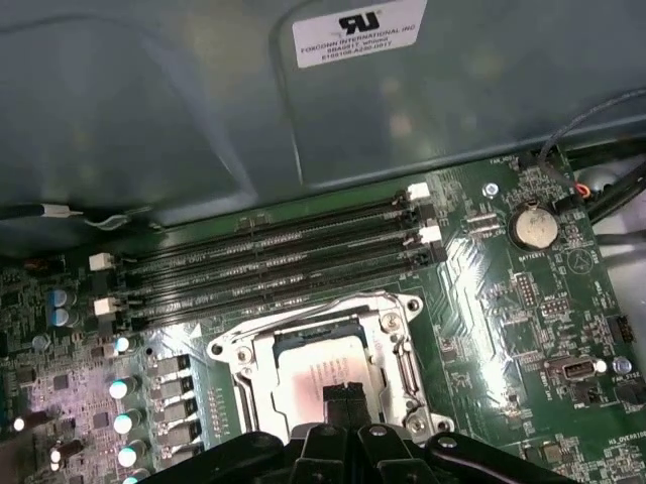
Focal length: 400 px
Would you say point column 481, row 383 lies more than 0.1 metres from where the camera is?
yep
Estimate the true distance between point column 44, row 345 and point column 128, row 357. [metres]
0.040 metres
Point column 253, row 414 — depth in metres?
0.178 metres
Need depth of point column 365, row 316 from the camera. [metres]
0.183 metres
distance camera point column 44, row 345
[metres]
0.187 metres
Depth-wise, which is further back, point column 42, row 107 or point column 128, row 357?
point column 128, row 357
what is distance of point column 271, row 91 to the camera
[metres]
0.107 metres
Measure how far point column 42, row 107 and point column 253, row 414 are from each other. [metres]
0.141 metres
